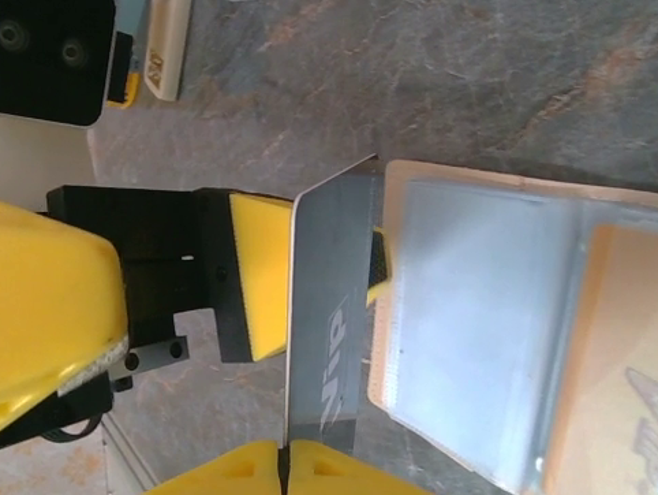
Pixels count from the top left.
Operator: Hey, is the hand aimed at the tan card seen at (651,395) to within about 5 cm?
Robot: No.
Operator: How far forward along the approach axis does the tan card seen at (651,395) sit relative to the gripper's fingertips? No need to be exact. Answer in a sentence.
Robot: The approach-axis offset between the TCP and the tan card seen at (651,395) is 4 cm.
